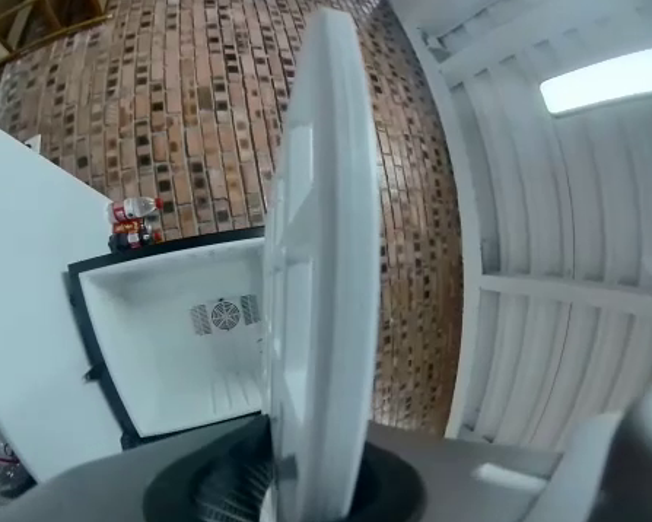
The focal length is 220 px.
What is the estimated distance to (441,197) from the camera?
1226mm

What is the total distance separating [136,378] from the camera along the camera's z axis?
0.332 meters

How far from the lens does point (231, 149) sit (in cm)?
69.6

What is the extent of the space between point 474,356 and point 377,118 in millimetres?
1688

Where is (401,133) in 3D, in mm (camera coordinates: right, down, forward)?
(400, -651, 1094)

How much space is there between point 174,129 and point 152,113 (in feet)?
0.359

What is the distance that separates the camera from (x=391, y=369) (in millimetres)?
1052

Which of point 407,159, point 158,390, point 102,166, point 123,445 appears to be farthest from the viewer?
point 407,159

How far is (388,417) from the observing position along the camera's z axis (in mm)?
1072

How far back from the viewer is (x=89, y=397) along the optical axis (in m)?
0.202

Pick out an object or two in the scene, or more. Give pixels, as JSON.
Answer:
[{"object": "shelf", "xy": [318, 282]}]

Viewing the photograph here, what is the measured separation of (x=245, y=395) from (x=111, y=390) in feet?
0.977

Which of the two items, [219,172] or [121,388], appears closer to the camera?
[121,388]

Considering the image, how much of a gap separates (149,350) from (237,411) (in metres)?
0.301

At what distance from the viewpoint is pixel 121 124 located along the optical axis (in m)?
0.510

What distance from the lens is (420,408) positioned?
1211 mm

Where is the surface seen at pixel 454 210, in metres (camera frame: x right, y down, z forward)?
(0.762, -0.311, 1.289)

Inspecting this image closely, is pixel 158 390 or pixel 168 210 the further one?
pixel 168 210
